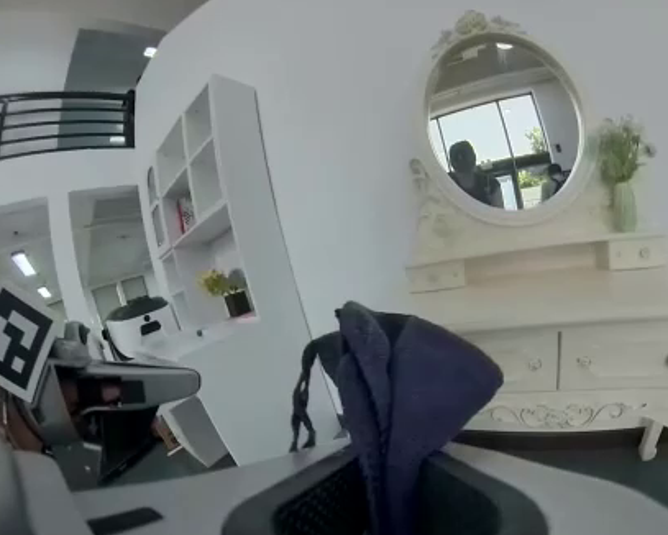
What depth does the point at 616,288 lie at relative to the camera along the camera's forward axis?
288 millimetres

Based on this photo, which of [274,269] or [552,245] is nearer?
[552,245]

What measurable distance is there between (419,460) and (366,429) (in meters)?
0.023

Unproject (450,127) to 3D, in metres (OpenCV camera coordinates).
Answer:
(0.351, -0.470, 0.708)

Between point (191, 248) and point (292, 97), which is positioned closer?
point (292, 97)

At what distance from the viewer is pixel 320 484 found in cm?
5.7

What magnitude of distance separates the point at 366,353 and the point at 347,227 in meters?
0.942

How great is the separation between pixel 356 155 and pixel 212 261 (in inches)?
47.86

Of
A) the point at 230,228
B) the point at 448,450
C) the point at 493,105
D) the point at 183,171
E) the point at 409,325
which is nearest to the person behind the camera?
the point at 448,450

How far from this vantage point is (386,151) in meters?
0.860

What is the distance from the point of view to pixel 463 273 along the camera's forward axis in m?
0.617

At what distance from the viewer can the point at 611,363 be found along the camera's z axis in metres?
0.219

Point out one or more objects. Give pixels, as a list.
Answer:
- oval mirror (503,107)

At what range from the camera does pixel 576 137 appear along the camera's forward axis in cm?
47.7

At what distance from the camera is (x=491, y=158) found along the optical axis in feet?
2.119

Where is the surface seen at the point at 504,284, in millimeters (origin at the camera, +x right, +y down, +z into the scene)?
(426, 30, 527)

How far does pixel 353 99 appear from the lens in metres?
0.906

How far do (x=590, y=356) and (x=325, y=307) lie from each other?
1.010 m
